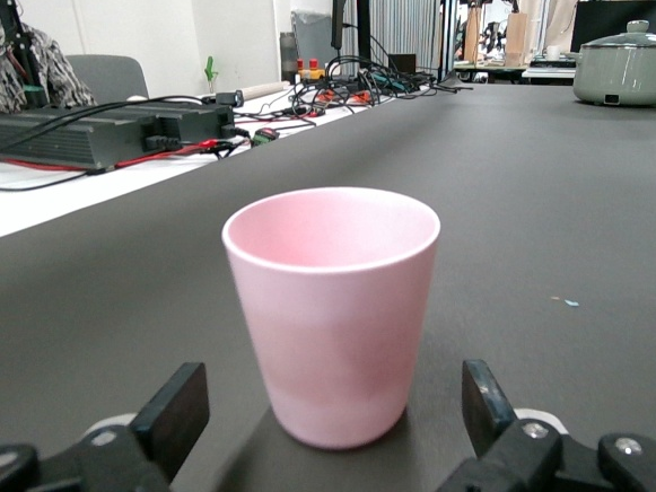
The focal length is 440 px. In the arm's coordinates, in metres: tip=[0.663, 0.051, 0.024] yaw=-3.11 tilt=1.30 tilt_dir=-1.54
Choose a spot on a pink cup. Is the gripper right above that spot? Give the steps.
Pink cup: at (332, 314)
Where the gripper would land: (340, 432)
Gap right in the picture ≈ 0.002 m
Gap up in the picture ≈ -0.020 m (as if seen from straight overhead; perspective puts the point's pixel above the landing spot)
Picture right, in the arm's axes = (cos(yaw), sin(yaw)) = (cos(-3.11), sin(-3.11)) = (-1.000, -0.032)
Picture up, in the arm's axes = (-sin(yaw), cos(yaw)) = (0.032, -1.000)
Move = gap right × picture right + gap up × picture up = 0.002 × (-1.000, -0.032) + (-0.020) × (0.032, -1.000) = (-0.003, 0.020) m
Goal = tip + move = (0.663, 0.051) + (-0.003, 0.020) = (0.660, 0.071) m
Distance to move = √((-0.003)² + 0.020²) = 0.02022 m
Lined up (within 0.02 m)? 0.02022 ≥ 0.02, so no
